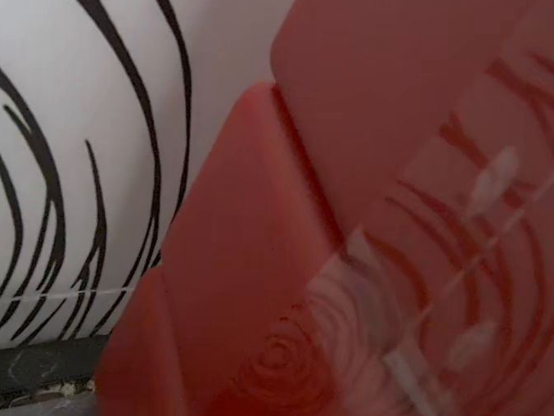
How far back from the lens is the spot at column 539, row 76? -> Somewhere near 9 cm.
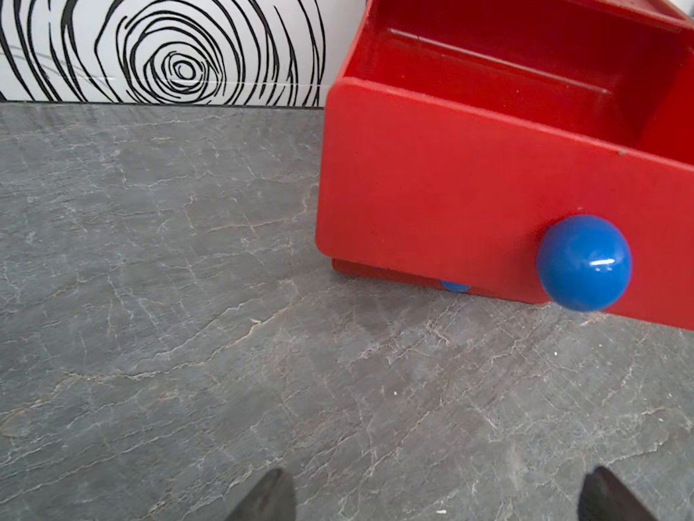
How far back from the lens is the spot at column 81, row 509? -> Somewhere near 25 cm.
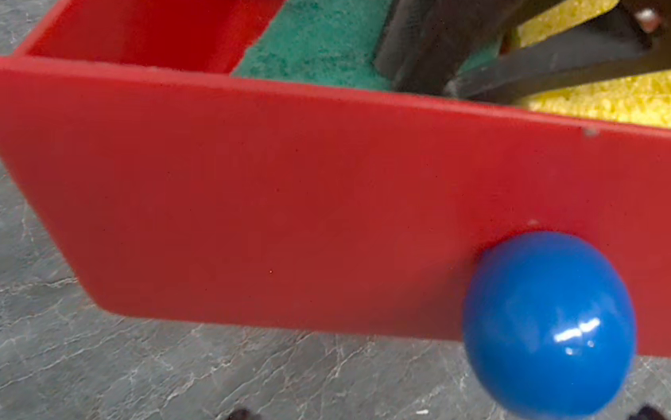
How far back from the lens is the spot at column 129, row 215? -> Somewhere near 10 cm.
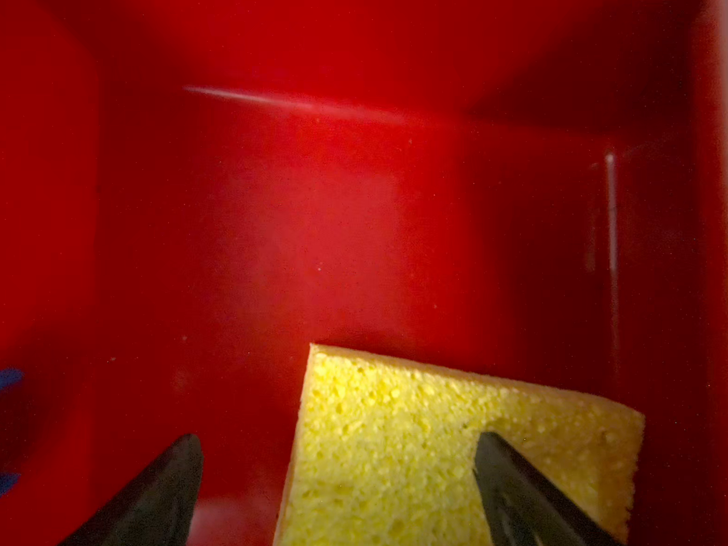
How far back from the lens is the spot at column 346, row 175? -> Somewhere near 12 cm.
